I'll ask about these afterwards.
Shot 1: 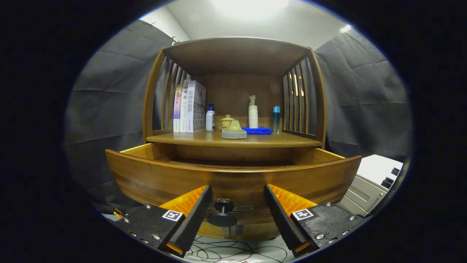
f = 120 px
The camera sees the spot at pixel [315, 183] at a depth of 145 mm.
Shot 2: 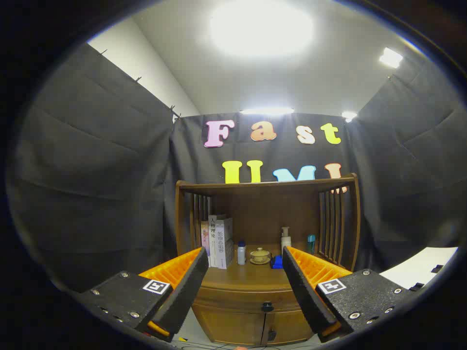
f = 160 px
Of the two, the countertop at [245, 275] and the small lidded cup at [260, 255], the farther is the small lidded cup.
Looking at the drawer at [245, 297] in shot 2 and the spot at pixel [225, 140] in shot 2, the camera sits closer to the drawer at [245, 297] in shot 2.
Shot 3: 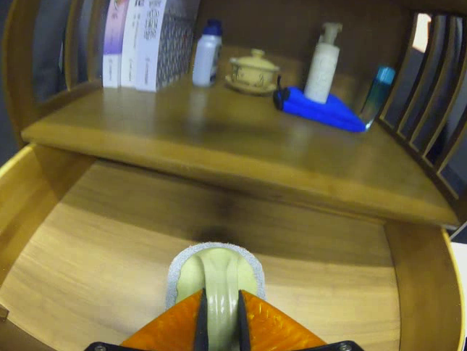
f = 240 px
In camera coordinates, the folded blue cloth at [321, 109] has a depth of 319 mm.
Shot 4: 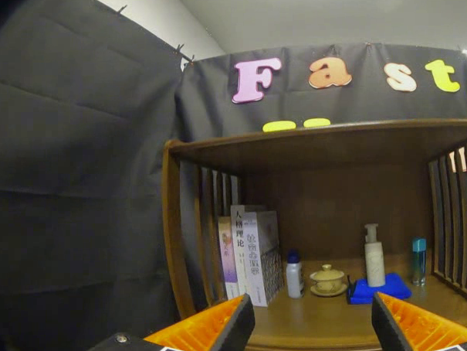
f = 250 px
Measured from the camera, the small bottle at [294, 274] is 525 mm away.
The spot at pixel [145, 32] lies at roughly 1298 mm from the camera.
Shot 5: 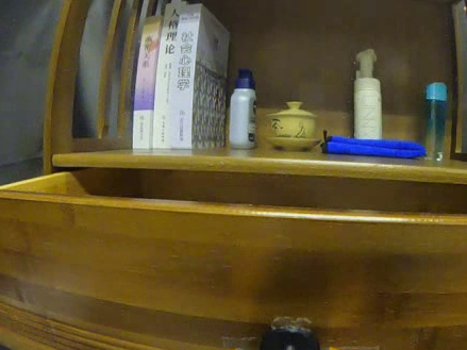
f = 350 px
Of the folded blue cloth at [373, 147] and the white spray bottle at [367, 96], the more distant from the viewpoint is the white spray bottle.
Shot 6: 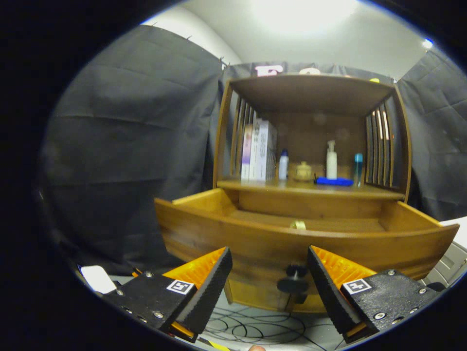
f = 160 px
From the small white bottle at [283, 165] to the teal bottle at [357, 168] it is 308 mm.
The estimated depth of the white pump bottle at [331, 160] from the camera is 540 mm.
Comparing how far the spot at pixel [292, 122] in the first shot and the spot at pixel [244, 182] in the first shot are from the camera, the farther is the spot at pixel [292, 122] in the first shot.
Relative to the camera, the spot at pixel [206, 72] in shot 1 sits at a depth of 561 mm.
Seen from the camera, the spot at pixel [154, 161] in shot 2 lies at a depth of 1129 mm.
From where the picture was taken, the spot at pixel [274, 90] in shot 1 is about 602 mm away.
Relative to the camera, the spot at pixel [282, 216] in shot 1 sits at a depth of 71 mm.
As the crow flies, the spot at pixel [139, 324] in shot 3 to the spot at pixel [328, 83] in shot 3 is 473 mm.
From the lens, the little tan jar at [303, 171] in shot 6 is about 558 mm away.
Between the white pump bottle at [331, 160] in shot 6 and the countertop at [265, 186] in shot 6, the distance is 335 mm.
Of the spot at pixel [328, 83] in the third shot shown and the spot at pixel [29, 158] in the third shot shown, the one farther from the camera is the spot at pixel [328, 83] in the third shot shown.
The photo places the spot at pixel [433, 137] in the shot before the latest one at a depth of 482 mm.
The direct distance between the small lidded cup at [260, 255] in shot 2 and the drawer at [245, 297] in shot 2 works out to 256 mm.
